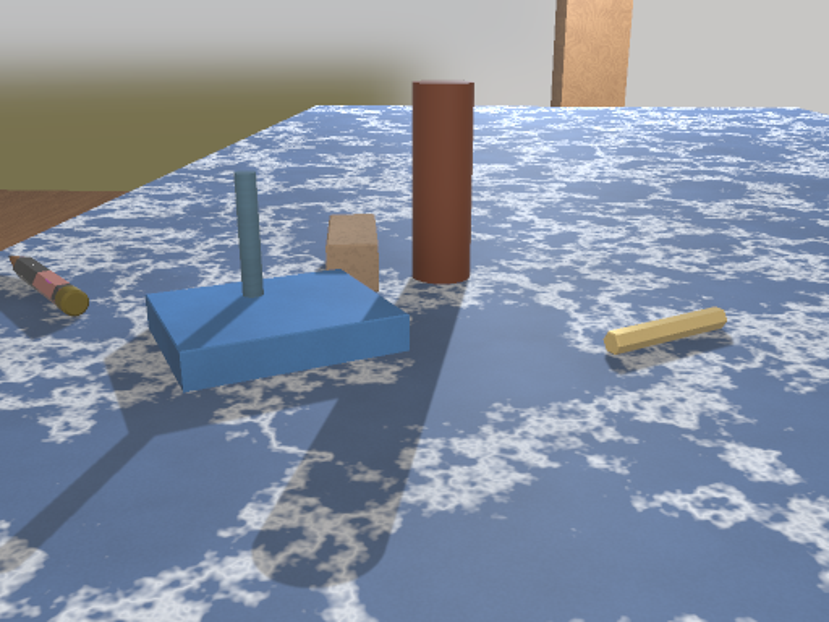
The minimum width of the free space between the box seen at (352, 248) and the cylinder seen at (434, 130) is 0.015 m.
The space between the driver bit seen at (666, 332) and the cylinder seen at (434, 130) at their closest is 0.088 m.
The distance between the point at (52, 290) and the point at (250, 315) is 0.094 m.
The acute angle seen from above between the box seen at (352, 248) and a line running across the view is 86°.
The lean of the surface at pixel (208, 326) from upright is 90°.
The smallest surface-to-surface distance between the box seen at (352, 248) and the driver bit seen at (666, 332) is 0.099 m.
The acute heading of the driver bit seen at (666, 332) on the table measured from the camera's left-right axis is 30°.
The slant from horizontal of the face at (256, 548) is 0°.
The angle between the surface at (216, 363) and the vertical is 0°.
